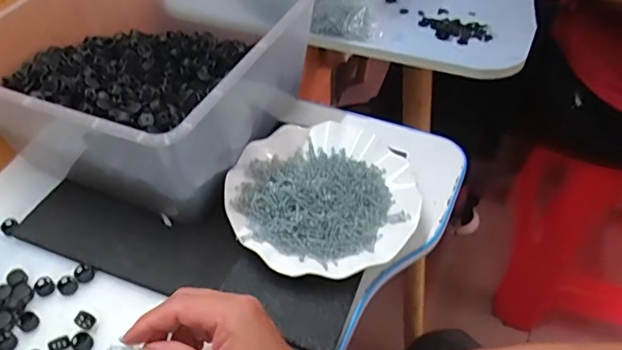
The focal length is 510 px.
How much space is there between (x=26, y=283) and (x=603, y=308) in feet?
3.309

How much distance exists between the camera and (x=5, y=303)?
44.2 cm

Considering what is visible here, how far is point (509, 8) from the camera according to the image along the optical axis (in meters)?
0.664

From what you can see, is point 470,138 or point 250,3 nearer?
point 250,3

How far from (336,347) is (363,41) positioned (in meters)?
0.364

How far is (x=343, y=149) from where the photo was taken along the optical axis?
54.6 cm

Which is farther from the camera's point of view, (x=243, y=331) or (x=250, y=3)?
(x=250, y=3)

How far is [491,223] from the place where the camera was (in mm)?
1327

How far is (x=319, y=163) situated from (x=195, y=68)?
20.3cm

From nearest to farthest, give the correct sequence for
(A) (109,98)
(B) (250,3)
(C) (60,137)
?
(C) (60,137) < (A) (109,98) < (B) (250,3)

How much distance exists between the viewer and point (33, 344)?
422 millimetres

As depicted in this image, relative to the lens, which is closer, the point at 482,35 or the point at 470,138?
the point at 482,35

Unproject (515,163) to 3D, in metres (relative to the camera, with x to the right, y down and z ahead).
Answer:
(0.505, -0.028, 1.298)

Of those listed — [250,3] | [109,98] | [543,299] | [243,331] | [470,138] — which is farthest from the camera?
[470,138]

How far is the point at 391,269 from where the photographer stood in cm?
47.6

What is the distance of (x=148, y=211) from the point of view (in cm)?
50.5

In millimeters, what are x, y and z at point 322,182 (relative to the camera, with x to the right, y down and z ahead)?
(11, 7, 504)

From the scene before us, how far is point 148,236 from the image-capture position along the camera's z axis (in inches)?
19.20

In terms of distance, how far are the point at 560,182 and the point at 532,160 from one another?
0.093 metres

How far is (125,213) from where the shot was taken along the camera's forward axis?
0.505 meters

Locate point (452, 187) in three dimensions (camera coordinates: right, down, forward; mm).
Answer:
(149, 14, 550)

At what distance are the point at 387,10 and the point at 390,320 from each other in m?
0.754

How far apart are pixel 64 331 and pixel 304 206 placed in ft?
0.783
